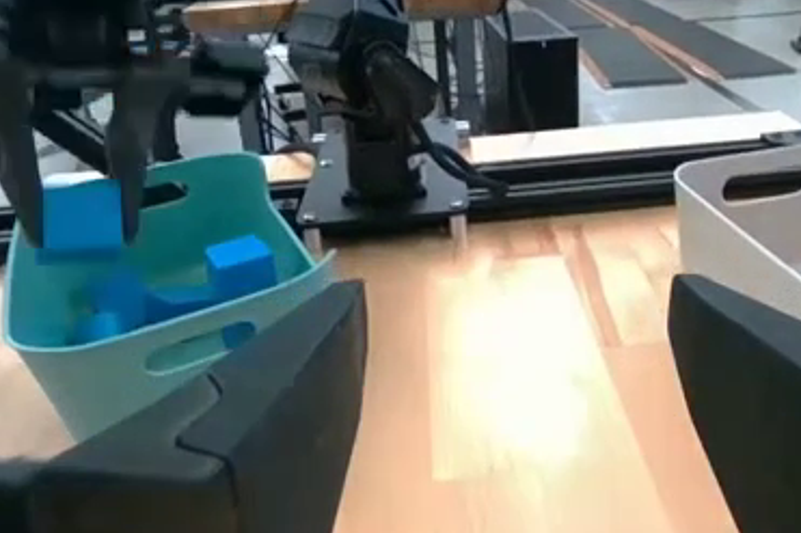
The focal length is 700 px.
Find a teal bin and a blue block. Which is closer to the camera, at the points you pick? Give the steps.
Teal bin: at (104, 378), depth ~ 29.4 cm
Blue block: at (242, 275), depth ~ 37.9 cm
Compare the depths: 29.4 < 37.9
Closer to the camera: teal bin
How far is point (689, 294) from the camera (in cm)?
9.8
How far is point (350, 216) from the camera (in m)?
0.50
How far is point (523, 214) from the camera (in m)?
0.53
